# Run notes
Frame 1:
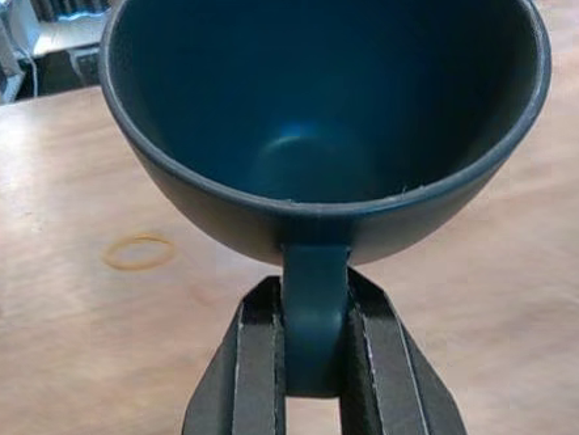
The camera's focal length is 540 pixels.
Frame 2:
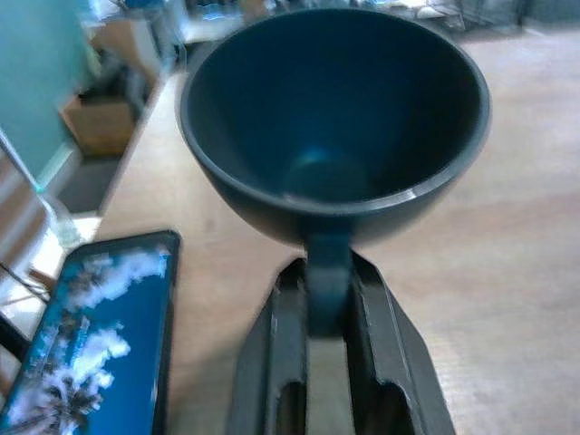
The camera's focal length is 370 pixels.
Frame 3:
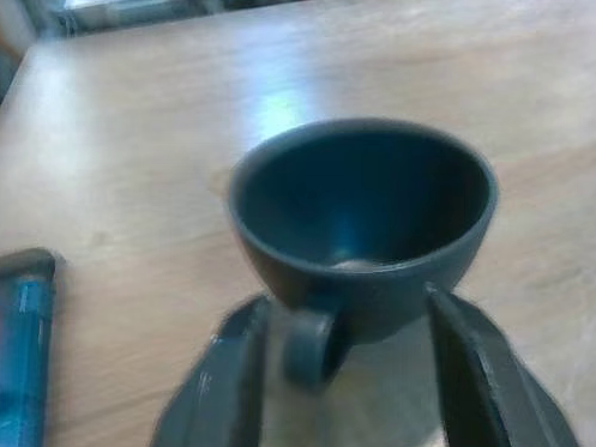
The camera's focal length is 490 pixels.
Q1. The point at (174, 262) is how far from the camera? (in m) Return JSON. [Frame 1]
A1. {"value_m": 0.304}

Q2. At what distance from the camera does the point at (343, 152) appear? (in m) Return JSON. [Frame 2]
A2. {"value_m": 0.161}

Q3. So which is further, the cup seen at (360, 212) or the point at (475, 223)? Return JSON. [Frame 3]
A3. {"value": "cup seen at (360, 212)"}

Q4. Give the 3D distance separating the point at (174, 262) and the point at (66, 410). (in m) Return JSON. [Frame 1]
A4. {"value_m": 0.102}

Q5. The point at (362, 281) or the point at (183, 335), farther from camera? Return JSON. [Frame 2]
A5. {"value": "point at (183, 335)"}

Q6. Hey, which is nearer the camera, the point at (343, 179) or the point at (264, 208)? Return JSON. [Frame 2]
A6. {"value": "point at (264, 208)"}

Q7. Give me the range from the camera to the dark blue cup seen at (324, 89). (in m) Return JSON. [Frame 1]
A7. {"value_m": 0.157}

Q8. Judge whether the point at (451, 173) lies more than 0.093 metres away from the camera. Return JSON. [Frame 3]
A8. {"value": true}

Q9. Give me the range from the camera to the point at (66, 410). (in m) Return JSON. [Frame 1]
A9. {"value_m": 0.225}

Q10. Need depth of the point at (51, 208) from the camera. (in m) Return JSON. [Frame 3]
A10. {"value_m": 0.300}

